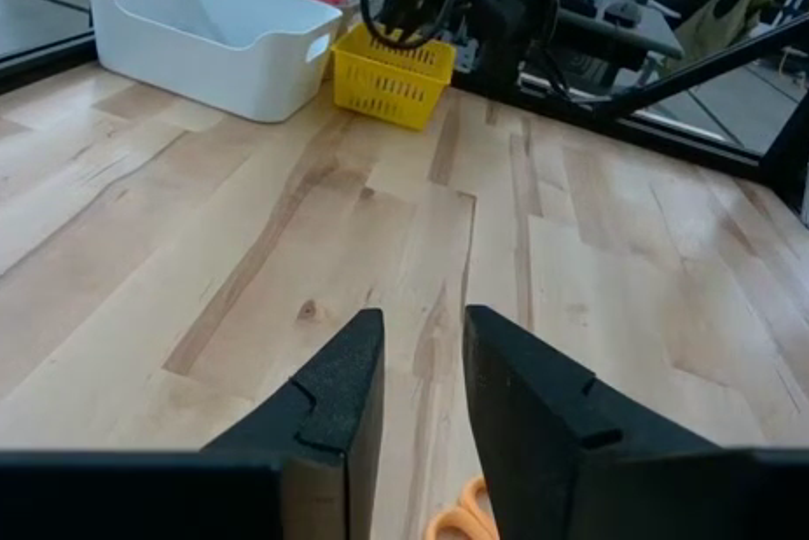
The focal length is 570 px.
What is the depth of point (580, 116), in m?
0.695
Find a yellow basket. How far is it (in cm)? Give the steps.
Pixel: (392, 83)
Opposite edges: (334, 64), (443, 88)
Size in the image = sqrt((443 - 334)^2 + (88 - 64)^2) = 112 px
Physical size: about 10.3 cm
Distance = focal length * physical size / size in the image = 570 * 10.3 / 112 = 52.4 cm
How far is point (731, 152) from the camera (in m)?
0.697
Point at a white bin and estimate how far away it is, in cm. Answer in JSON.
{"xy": [221, 51], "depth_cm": 45.1}
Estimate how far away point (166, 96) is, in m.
0.481
